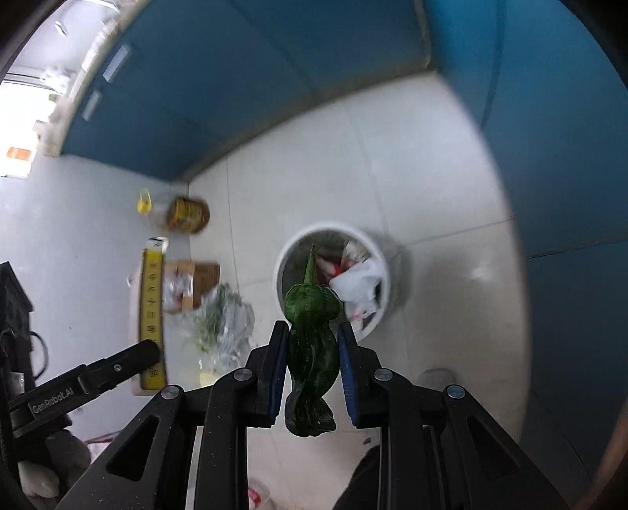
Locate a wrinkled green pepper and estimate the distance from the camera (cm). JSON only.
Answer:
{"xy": [310, 345], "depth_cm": 10.7}

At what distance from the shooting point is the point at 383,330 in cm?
63.6

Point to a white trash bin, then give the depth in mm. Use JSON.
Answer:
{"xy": [383, 275], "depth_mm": 410}

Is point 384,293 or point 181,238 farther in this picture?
point 181,238

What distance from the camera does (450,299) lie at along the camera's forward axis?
55.7 centimetres

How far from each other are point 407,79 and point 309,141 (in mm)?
424

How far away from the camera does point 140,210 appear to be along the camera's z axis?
75.4 centimetres

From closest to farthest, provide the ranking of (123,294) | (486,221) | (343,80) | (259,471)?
(486,221) < (343,80) < (123,294) < (259,471)

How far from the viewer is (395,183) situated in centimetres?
63.2

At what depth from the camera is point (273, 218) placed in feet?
2.680

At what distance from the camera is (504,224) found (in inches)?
19.10

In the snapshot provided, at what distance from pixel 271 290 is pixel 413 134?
0.678 metres

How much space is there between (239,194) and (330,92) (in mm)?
524

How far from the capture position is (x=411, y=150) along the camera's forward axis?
607 mm

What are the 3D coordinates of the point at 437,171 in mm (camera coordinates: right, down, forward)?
(342, -263, 574)

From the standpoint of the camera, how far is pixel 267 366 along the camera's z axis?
84 millimetres

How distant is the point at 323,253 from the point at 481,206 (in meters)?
0.443

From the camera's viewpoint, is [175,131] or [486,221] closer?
[486,221]

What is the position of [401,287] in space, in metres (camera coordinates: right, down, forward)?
(0.233, 0.056, 0.620)
